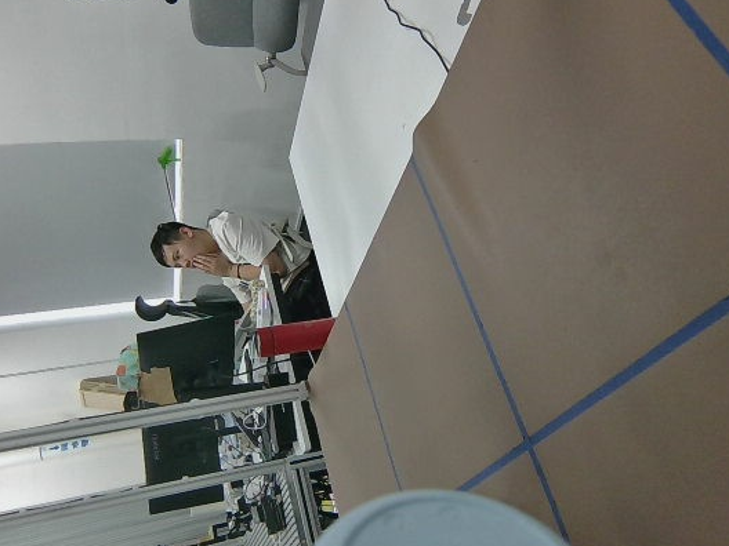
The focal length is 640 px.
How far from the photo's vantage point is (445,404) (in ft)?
2.762

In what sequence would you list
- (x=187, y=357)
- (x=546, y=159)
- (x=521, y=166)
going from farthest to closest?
1. (x=187, y=357)
2. (x=521, y=166)
3. (x=546, y=159)

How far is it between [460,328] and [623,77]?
0.373 m

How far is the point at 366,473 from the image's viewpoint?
116.5 centimetres

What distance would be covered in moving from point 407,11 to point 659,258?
0.723m

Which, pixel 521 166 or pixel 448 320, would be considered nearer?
pixel 521 166

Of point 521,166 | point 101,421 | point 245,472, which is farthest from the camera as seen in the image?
point 245,472

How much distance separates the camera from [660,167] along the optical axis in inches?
18.32

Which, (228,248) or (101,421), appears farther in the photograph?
(228,248)

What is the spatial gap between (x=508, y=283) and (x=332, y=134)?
2.923 feet

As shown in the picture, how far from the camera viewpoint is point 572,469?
605 millimetres

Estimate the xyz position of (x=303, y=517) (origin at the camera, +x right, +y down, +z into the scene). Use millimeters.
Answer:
(-181, 721, 1903)

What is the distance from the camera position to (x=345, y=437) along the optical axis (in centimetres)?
126.8

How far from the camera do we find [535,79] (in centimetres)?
58.9

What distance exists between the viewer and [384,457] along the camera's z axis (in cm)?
107.2

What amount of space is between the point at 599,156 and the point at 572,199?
0.051 meters

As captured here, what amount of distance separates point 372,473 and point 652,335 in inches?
29.43

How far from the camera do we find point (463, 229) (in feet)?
2.453

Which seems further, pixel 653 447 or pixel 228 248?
pixel 228 248

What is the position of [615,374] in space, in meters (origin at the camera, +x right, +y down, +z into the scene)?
(0.211, 0.085, 0.536)

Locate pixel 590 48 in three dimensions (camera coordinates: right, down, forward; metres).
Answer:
(0.186, -0.185, 0.519)

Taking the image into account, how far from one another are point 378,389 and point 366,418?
93mm

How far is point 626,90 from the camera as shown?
19.21 inches
